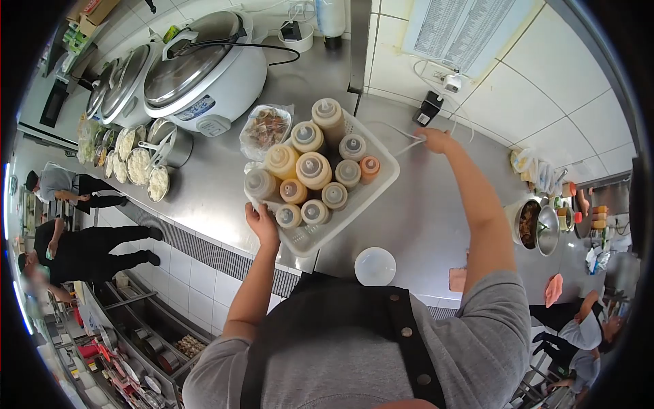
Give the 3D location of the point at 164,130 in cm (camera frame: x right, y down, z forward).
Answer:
(-64.7, -29.7, 60.3)

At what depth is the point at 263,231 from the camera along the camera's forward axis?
487 millimetres

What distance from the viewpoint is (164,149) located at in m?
0.578

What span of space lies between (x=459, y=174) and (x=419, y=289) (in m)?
0.345

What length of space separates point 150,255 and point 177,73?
214.8cm

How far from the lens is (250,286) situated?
424 millimetres

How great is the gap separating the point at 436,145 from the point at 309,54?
638 millimetres

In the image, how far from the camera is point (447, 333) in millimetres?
192

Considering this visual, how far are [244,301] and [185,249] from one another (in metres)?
1.689

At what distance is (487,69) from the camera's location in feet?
1.029

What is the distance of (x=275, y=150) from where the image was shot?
401mm

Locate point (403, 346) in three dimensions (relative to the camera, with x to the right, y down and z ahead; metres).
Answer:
(0.089, 0.164, 0.192)

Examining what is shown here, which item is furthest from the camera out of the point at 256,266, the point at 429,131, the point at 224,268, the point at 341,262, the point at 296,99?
the point at 224,268

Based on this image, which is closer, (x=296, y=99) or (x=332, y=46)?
(x=332, y=46)

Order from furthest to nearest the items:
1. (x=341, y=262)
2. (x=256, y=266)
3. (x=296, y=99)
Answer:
(x=296, y=99)
(x=341, y=262)
(x=256, y=266)

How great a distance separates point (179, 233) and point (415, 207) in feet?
6.418

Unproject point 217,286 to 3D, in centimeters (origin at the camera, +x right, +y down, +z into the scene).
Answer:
(-96.8, 71.2, 156.9)

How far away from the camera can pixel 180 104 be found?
415 millimetres

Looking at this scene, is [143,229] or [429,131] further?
[143,229]

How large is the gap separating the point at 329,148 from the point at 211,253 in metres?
1.577

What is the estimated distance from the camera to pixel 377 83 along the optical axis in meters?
0.563

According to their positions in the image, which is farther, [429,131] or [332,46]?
[332,46]

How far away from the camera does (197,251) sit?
1599 millimetres
